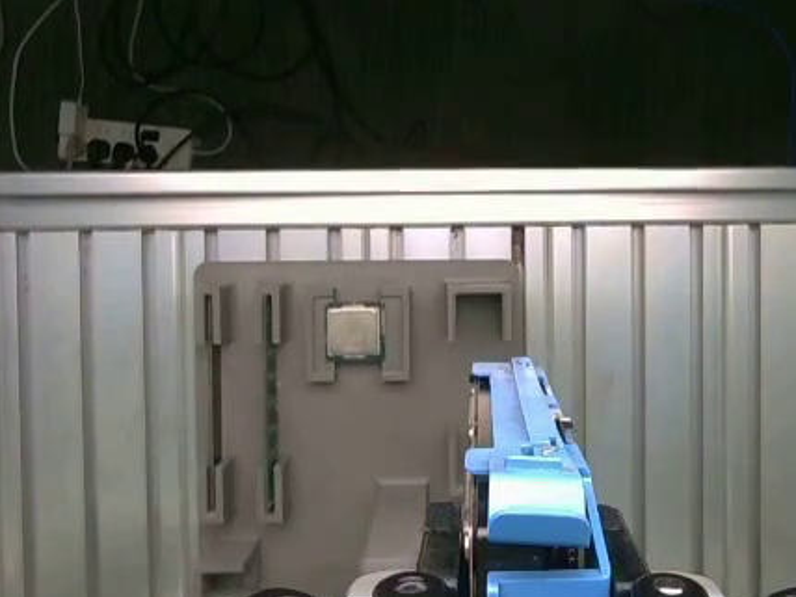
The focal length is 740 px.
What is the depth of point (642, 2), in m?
1.31
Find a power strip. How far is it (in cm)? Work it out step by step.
Location: (103, 144)
Edges: (59, 130), (191, 162)
Size in the image = √((191 - 59)² + (162 - 130)²) = 136 px
Actual size ≈ 22.3 cm
Depth = focal length × actual size / size in the image = 740 × 22.3 / 136 = 121.3 cm
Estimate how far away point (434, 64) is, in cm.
129.7
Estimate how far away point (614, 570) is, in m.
0.12
